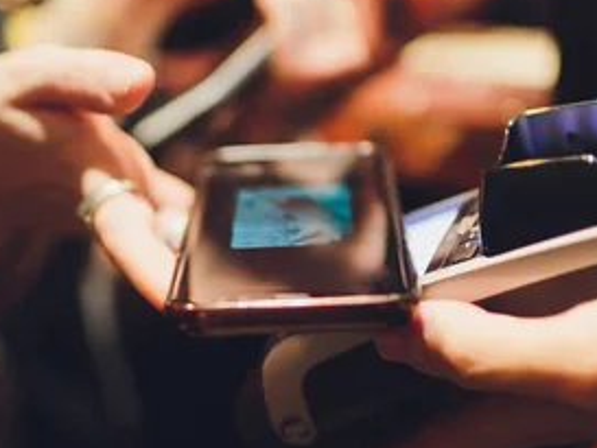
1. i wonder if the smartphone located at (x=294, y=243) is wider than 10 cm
No
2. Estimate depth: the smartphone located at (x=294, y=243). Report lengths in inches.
22.2
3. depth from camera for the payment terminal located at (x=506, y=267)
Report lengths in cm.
50.8
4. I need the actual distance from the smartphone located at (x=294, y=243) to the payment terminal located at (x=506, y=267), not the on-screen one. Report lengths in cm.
8.2
